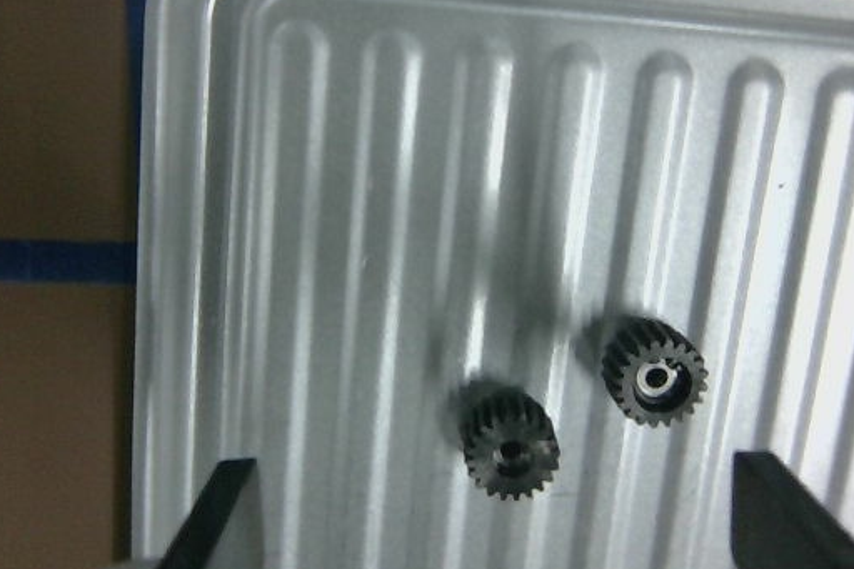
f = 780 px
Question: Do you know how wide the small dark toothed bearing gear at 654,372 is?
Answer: 0.023 m.

